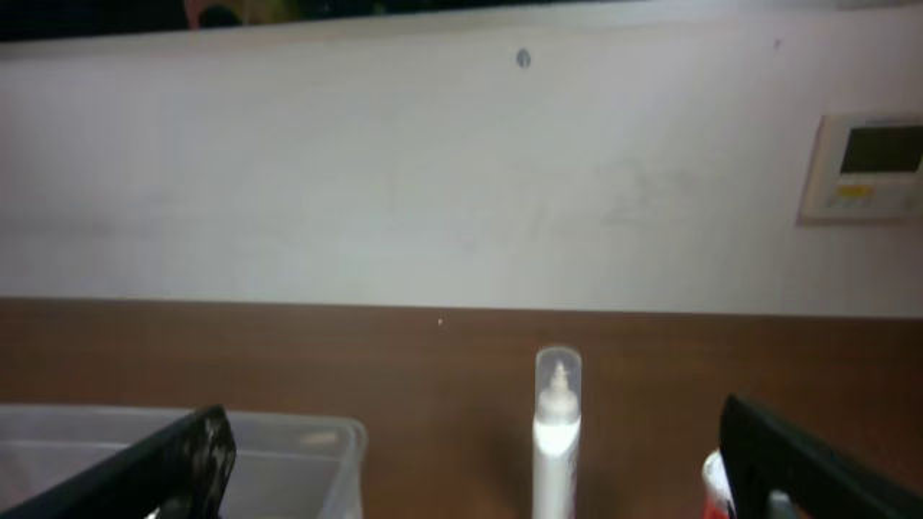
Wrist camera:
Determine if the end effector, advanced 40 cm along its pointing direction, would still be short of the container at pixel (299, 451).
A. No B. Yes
A
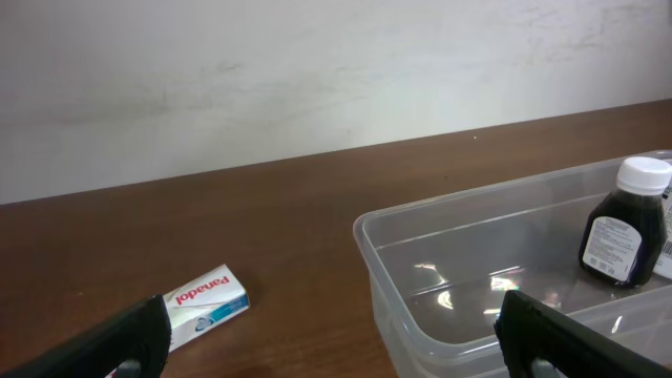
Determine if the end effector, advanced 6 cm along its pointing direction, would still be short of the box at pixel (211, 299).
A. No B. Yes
B
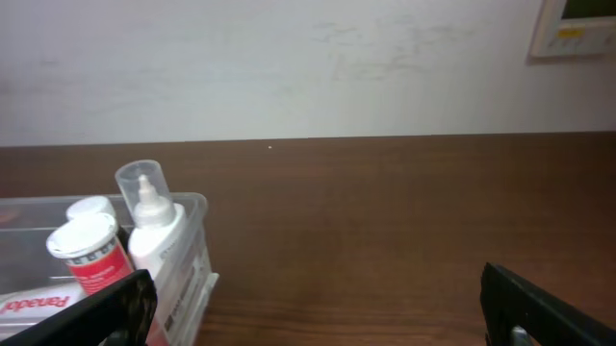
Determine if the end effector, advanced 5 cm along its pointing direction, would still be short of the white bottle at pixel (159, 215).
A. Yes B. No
A
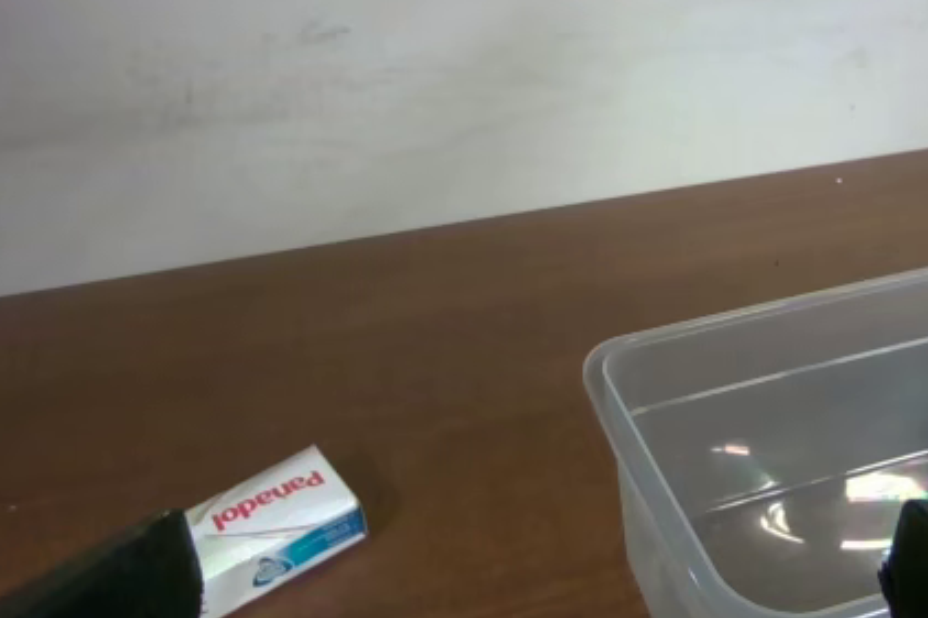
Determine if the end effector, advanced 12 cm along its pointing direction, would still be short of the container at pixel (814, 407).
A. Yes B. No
A
